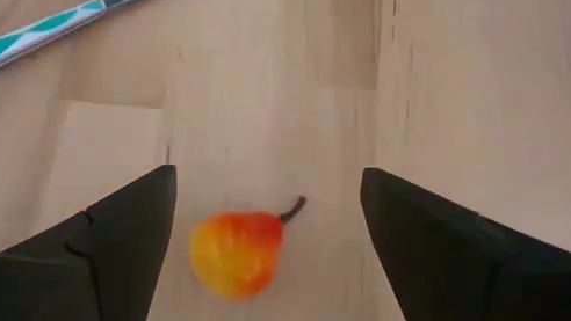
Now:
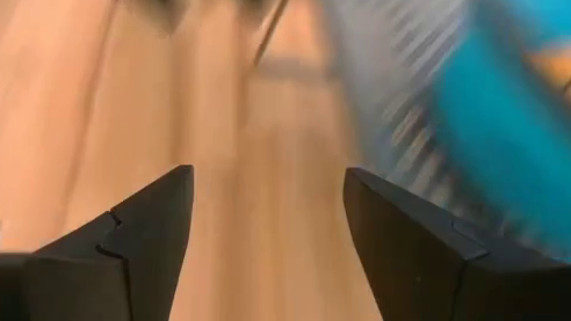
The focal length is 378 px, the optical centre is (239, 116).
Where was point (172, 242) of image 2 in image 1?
on the gripper
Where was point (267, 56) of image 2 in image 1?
out of view
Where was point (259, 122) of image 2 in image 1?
out of view
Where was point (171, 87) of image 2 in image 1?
out of view
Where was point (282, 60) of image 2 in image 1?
out of view
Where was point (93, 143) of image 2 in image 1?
out of view
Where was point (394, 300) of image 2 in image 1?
on the gripper
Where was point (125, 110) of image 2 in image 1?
out of view
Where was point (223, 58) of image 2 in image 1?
out of view
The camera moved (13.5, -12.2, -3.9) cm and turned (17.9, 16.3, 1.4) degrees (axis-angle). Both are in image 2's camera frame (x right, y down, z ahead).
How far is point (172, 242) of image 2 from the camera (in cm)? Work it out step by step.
Same point in image 1: it moves with the camera, so can't triangulate
Depth by eye ≈ 8.3 cm
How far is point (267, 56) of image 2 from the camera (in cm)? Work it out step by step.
Same point in image 1: out of view, so can't triangulate
Depth by eye ≈ 44.3 cm
